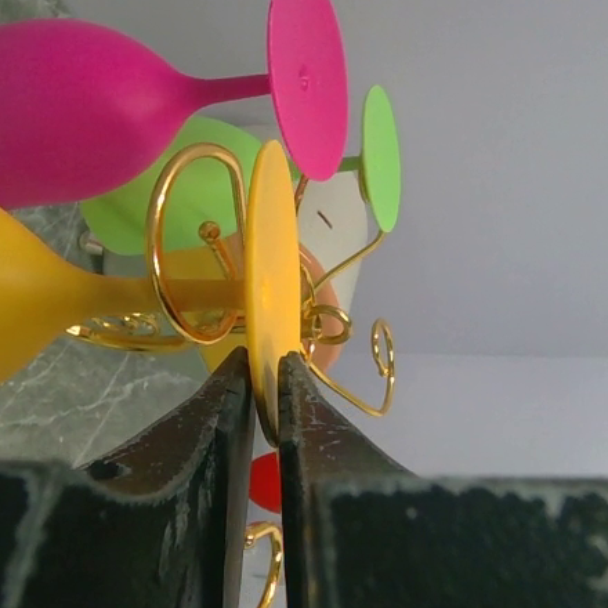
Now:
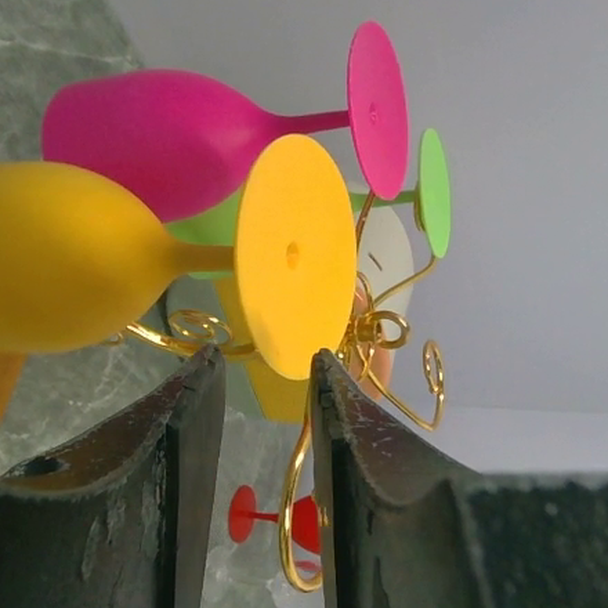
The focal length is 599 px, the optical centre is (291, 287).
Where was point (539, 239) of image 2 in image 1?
[493, 189]
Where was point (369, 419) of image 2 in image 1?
on the gripper
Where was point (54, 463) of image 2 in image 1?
on the gripper
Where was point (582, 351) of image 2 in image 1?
[534, 299]
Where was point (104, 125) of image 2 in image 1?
out of view
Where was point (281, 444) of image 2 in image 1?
hidden
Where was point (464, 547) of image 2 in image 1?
on the gripper
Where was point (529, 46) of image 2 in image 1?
out of view
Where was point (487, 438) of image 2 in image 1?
[440, 385]
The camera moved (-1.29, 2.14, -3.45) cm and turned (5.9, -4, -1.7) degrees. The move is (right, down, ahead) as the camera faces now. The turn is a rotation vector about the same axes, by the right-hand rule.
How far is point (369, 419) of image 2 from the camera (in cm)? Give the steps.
Match in image 1: it moves with the camera, so can't triangulate
Depth by eye ≈ 9.7 cm
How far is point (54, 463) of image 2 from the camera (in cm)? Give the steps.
Match in image 1: it moves with the camera, so can't triangulate
Depth by eye ≈ 7.8 cm
